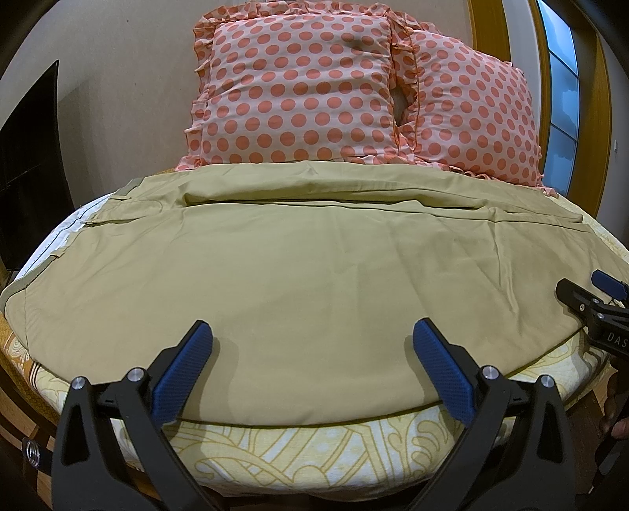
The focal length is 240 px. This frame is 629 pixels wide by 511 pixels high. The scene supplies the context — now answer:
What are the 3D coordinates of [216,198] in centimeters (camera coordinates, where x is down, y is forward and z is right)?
(-6.6, 24.3, -10.5)

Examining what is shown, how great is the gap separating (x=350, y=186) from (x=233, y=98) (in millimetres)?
339

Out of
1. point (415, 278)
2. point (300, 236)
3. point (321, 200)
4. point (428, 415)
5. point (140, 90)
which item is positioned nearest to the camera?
point (428, 415)

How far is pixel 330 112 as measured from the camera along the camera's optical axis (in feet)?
1.29

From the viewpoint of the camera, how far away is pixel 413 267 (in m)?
0.15

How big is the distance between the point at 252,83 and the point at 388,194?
364 millimetres

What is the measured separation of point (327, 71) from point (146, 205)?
0.41 meters

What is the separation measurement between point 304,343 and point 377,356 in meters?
0.03

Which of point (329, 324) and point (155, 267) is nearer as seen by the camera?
point (329, 324)

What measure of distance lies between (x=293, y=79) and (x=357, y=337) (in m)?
0.47

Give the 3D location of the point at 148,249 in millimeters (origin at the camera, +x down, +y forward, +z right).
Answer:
(-9, 175, -144)

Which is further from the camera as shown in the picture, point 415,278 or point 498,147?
point 498,147

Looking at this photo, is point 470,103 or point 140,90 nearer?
point 470,103

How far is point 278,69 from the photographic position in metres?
0.37

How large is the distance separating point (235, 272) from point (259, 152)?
0.35 meters

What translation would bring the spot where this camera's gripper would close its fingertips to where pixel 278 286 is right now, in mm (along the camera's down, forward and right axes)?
(-18, 11, -20)

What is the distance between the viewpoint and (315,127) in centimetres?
40.3

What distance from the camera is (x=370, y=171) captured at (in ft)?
1.09

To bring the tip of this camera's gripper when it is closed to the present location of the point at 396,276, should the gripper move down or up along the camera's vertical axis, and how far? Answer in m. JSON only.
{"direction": "up", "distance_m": 0.024}

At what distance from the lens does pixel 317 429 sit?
0.07 m

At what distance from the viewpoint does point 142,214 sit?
240 millimetres

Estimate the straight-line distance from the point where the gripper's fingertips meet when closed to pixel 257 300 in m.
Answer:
0.03

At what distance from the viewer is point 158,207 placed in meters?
0.26

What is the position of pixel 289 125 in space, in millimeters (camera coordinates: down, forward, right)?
(-250, 400, -44)

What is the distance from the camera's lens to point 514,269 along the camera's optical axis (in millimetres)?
144

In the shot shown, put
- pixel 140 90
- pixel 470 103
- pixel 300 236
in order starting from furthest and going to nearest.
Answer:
pixel 140 90 → pixel 470 103 → pixel 300 236

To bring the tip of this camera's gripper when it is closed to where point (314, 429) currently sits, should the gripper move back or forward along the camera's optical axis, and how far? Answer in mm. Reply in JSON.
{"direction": "back", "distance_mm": 56}
